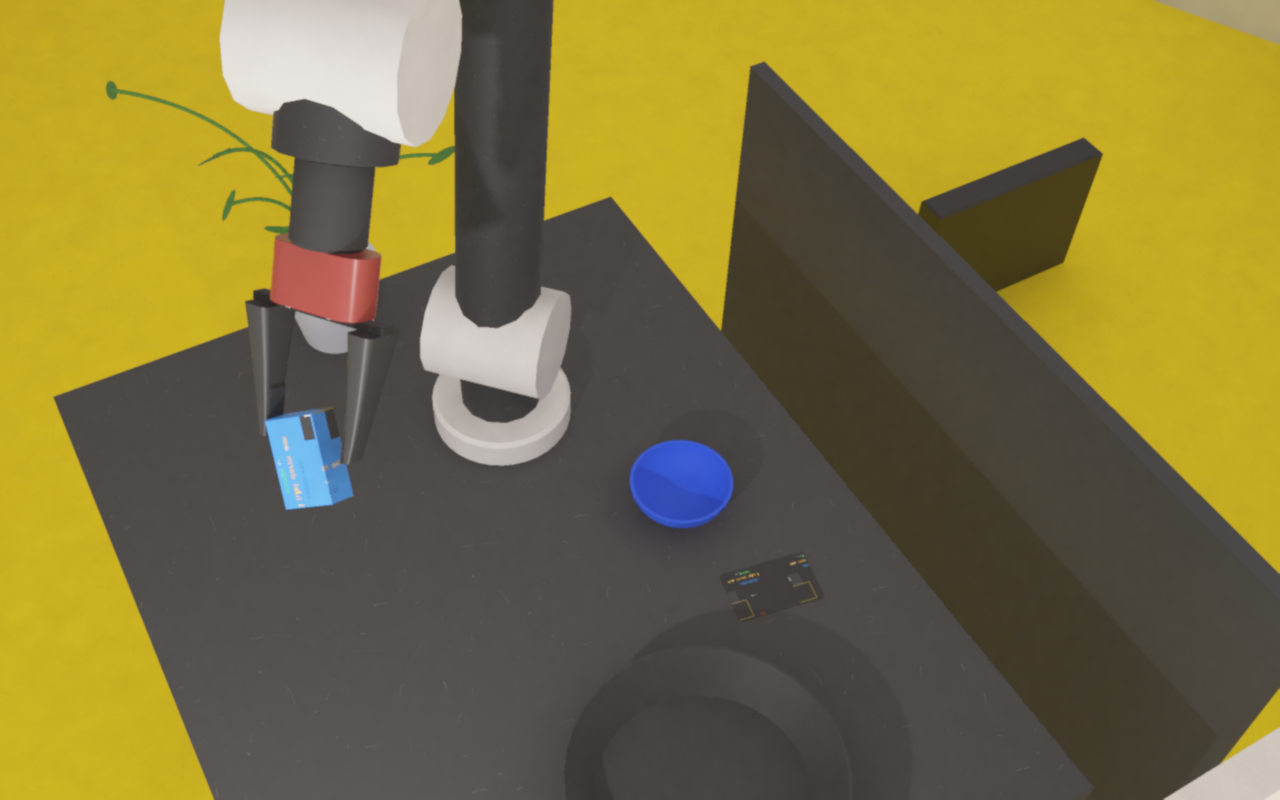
whats closer to the camera the bowl at column 681, row 483 or the box at column 309, row 458
Answer:
the box
Nearer to camera: pixel column 781, row 381, or pixel column 1047, row 293?
Answer:
pixel column 781, row 381
Let me know the depth of pixel column 185, row 134.
Answer:
285 cm
From the camera's point of view, how much farther is pixel column 1169, row 127 than pixel column 568, row 310?
Answer:
160 cm
Estimate depth: pixel column 522, row 318.
Answer:
130 cm
What's the range from the camera to pixel column 50, row 16?
Answer:
309 cm
